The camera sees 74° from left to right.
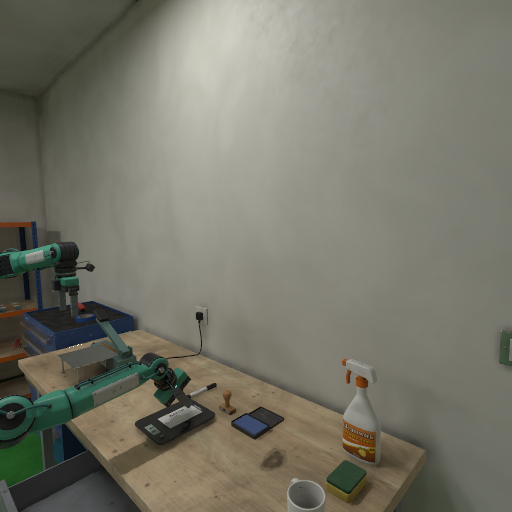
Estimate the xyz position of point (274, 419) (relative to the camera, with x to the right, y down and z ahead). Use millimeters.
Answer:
(62, 548, 1144)

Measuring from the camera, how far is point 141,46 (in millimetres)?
1913

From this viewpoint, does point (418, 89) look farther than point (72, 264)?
No

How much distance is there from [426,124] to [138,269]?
1.77 metres

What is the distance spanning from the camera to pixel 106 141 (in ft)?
7.62

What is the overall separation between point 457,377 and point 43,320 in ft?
7.48

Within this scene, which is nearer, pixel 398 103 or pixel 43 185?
pixel 398 103

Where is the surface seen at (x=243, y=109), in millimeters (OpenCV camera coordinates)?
(-52, -604, 1407)

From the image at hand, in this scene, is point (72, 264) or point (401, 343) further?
point (72, 264)

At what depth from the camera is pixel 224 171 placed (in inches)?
59.79

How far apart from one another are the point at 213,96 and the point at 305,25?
51.3 cm

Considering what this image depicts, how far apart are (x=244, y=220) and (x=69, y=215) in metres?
2.17

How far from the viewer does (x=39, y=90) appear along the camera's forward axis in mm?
3137

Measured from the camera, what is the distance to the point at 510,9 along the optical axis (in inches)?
31.11

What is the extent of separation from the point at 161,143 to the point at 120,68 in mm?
679

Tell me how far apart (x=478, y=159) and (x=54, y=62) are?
2995 mm

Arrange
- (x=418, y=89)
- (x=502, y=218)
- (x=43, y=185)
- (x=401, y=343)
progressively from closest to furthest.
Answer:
(x=502, y=218)
(x=418, y=89)
(x=401, y=343)
(x=43, y=185)

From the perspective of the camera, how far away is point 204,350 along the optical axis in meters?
1.74

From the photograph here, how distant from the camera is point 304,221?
124.1cm

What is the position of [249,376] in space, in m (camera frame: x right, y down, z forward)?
(-0.028, 0.520, 1.473)

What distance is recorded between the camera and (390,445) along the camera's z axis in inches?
39.64

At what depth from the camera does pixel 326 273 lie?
1194mm

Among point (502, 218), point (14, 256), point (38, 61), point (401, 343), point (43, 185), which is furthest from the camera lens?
point (43, 185)
